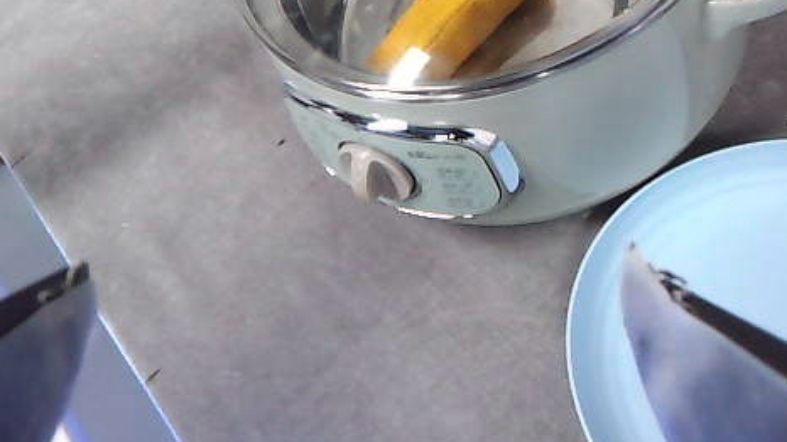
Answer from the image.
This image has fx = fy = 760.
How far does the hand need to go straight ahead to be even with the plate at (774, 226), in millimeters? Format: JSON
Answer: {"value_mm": 203}
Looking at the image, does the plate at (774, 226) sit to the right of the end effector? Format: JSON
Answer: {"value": true}
